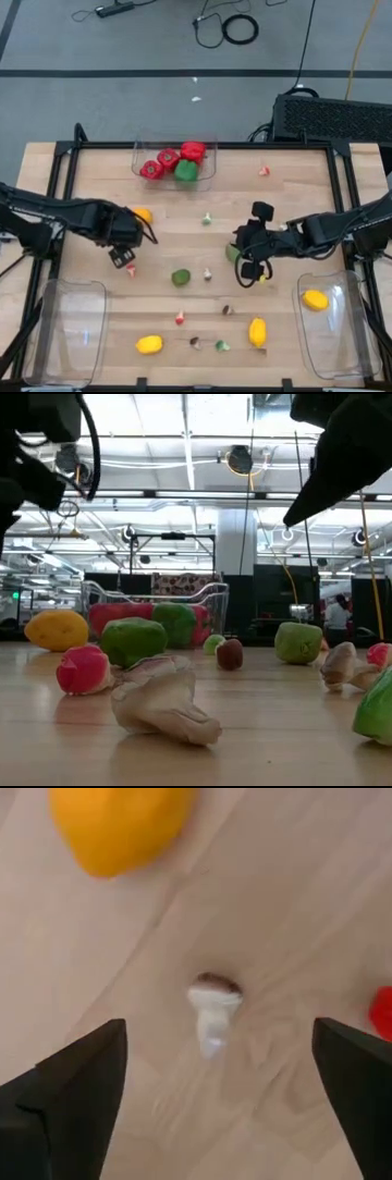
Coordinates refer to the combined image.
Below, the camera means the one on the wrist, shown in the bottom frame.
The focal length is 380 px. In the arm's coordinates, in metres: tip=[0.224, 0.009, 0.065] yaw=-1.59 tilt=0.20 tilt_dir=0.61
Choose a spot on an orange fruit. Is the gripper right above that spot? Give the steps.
Orange fruit: pixel (121, 810)
Where the gripper would land: (223, 986)
Gap right in the image ≈ -0.036 m
Gap up in the image ≈ 0.070 m
Image right, in the arm's axes = (cos(yaw), sin(yaw)) = (cos(-1.59), sin(-1.59)) = (-0.019, -1.000)
Image up, in the arm's axes = (-sin(yaw), cos(yaw)) = (1.000, -0.019)
Move = gap right × image right + gap up × image up = -0.036 × (-0.019, -1.000) + 0.070 × (1.000, -0.019) = (0.071, 0.035) m
Goal = tip + move = (0.224, 0.009) + (0.071, 0.035) = (0.295, 0.044) m
Distance to move = √(0.071² + 0.035²) = 0.079 m
Lined up (within 0.02 m)? 0.079 ≥ 0.02, so no
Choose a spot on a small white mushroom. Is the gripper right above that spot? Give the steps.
Small white mushroom: pixel (214, 1014)
Where the gripper would land: (223, 986)
Gap right in the image ≈ -0.005 m
Gap up in the image ≈ -0.015 m
Image right, in the arm's axes = (cos(yaw), sin(yaw)) = (cos(-1.59), sin(-1.59)) = (-0.019, -1.000)
Image up, in the arm's axes = (-sin(yaw), cos(yaw)) = (1.000, -0.019)
Move = gap right × image right + gap up × image up = -0.005 × (-0.019, -1.000) + (-0.015) × (1.000, -0.019) = (-0.015, 0.005) m
Goal = tip + move = (0.224, 0.009) + (-0.015, 0.005) = (0.209, 0.014) m
Distance to move = √((-0.015)² + 0.005²) = 0.016 m
Lined up (within 0.02 m)? 0.016 < 0.02, so yes
